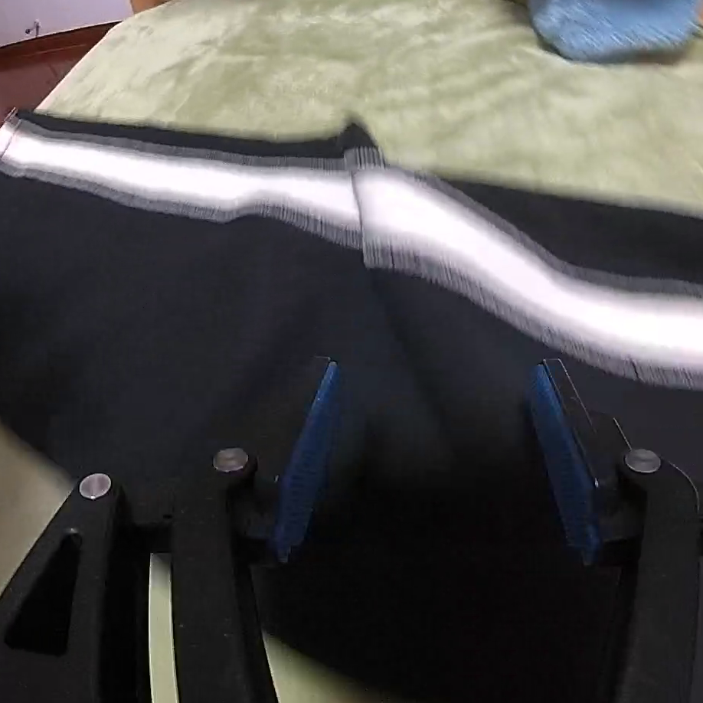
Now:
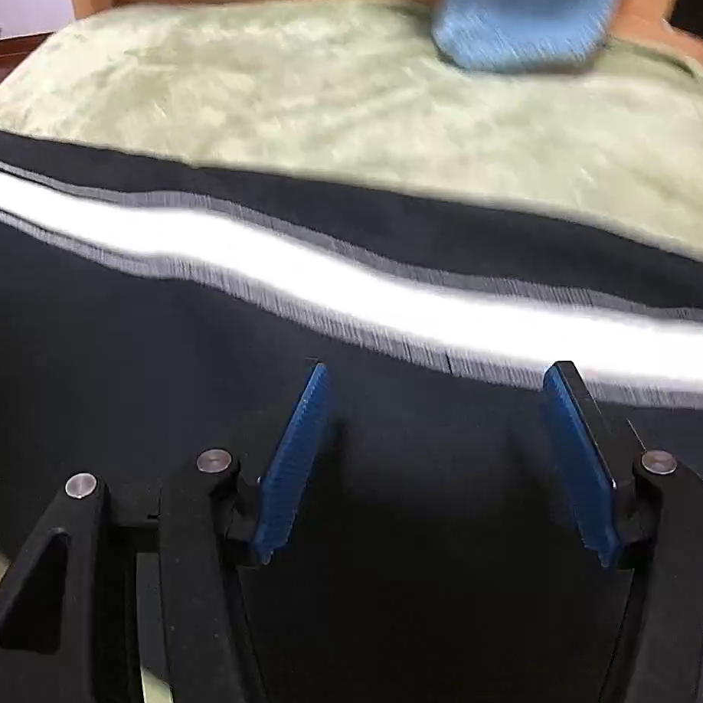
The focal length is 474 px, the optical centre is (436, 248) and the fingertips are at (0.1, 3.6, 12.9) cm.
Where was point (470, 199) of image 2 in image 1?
[605, 197]
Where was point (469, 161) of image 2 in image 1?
[598, 156]
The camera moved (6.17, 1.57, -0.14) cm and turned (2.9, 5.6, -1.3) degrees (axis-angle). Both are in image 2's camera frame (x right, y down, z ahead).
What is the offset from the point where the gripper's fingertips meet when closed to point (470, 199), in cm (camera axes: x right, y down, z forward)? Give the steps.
Match in image 1: (605, 197)
Lens distortion: too large to triangulate
Estimated depth ~ 31.4 cm
Right of the camera = (x - centre x) * depth / focal length = (470 - 436) * 31.4 / 474 = 2.3 cm
Down from the camera = (y - centre y) * depth / focal length = (199 - 248) * 31.4 / 474 = -3.2 cm
Offset = (right, down, depth) - fingertips = (2.3, -3.2, 31.4) - (0.1, 3.6, 12.9) = (2.2, -6.8, 18.5) cm
Would closing now pinch that exact spot? no
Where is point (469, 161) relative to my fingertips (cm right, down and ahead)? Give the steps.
Match in image 1: (598, 156)
Lens distortion: too large to triangulate
Estimated depth ~ 34.1 cm
Right of the camera = (x - centre x) * depth / focal length = (469 - 436) * 34.1 / 474 = 2.4 cm
Down from the camera = (y - centre y) * depth / focal length = (161 - 248) * 34.1 / 474 = -6.3 cm
Offset = (right, down, depth) - fingertips = (2.4, -6.3, 34.1) - (0.1, 3.6, 12.9) = (2.3, -9.9, 21.2) cm
Would closing now pinch that exact spot? no
